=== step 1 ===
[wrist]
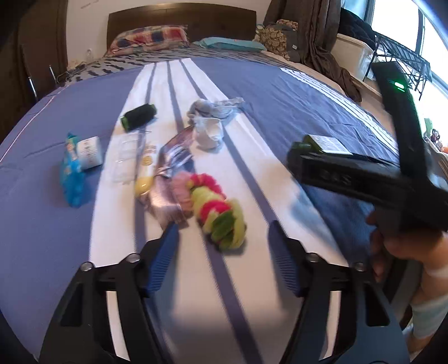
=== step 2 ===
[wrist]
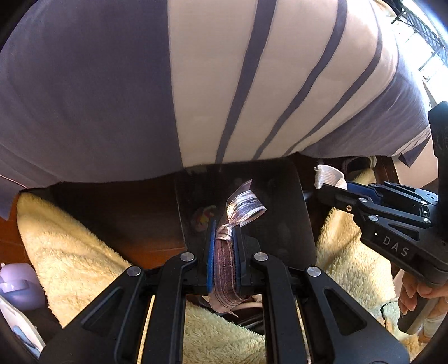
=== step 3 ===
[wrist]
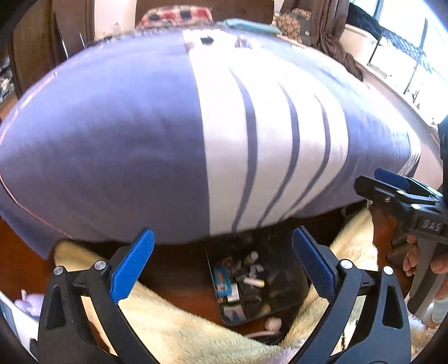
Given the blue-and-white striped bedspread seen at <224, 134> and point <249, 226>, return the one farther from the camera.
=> point <249, 226>
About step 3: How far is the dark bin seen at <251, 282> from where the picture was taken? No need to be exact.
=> about 453 millimetres
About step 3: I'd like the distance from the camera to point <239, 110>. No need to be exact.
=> about 155 millimetres
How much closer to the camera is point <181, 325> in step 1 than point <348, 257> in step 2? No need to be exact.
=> 151 millimetres
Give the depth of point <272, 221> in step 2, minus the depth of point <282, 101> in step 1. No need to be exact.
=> -95 millimetres
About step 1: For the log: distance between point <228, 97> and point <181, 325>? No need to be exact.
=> about 337 millimetres
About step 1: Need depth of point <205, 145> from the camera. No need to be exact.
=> about 187 millimetres
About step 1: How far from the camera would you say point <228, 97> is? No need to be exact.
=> about 302 millimetres
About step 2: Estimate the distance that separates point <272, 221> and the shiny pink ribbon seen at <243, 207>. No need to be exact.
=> about 126 millimetres
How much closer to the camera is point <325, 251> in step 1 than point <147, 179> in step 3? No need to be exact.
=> 47 millimetres
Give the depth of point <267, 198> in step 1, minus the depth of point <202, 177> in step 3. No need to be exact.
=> -24 millimetres
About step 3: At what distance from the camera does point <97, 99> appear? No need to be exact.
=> about 138 millimetres
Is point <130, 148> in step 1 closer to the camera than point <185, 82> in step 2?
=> no
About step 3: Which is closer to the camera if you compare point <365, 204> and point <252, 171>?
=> point <252, 171>
